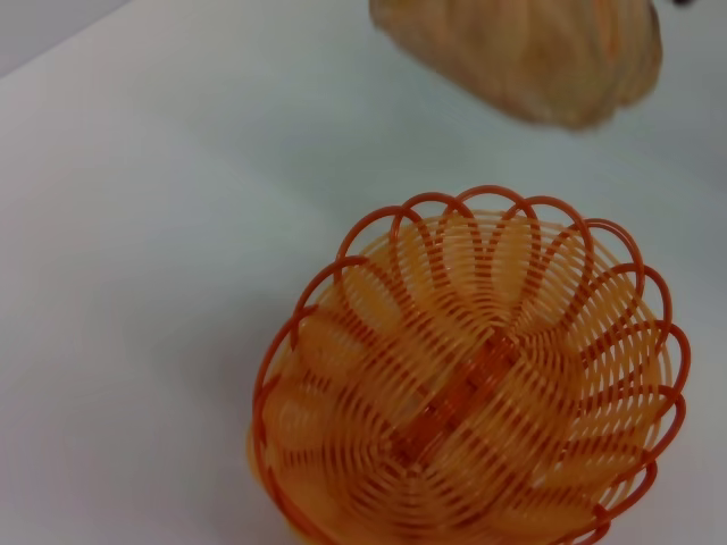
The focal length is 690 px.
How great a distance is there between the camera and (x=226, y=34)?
421mm

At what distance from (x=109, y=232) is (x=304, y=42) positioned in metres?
0.188

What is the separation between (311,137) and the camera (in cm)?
37.2

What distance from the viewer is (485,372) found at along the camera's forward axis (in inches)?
10.93

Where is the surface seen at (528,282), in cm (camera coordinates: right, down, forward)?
(7.5, 0.3, 30.0)

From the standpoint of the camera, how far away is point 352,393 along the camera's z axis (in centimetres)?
26.3

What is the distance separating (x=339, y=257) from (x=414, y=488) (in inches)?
3.46

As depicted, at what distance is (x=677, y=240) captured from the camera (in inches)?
14.25

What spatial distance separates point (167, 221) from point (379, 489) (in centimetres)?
15.8

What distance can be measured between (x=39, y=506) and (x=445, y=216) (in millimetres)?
185

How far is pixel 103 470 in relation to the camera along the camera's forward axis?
243 millimetres

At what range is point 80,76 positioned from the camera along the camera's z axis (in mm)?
376

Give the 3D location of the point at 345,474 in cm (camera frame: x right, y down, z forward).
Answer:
(-0.3, 7.0, 24.4)

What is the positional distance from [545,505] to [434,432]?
4.6cm

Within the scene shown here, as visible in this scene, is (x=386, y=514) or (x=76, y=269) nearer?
(x=386, y=514)

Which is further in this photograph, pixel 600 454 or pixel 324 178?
pixel 324 178

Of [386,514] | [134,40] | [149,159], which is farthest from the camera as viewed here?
[134,40]

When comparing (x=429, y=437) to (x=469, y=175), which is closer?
(x=429, y=437)

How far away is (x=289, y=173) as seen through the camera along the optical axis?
1.154 ft

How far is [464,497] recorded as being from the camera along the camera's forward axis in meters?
0.245

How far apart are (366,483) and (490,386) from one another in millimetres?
65

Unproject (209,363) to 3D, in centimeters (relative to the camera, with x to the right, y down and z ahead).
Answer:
(-5.8, 3.5, 27.5)

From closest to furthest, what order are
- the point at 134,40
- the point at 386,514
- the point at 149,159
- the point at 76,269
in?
the point at 386,514
the point at 76,269
the point at 149,159
the point at 134,40
